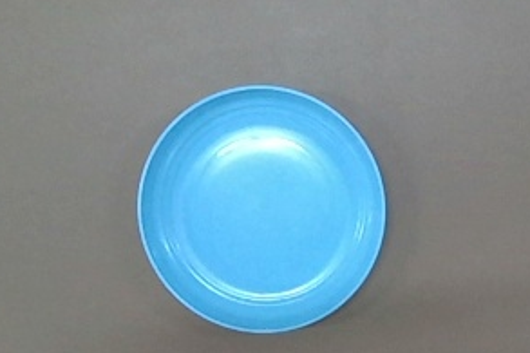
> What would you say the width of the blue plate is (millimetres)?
About 197 mm, judging by the image.
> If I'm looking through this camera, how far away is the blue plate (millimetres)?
I'd say 576 mm.
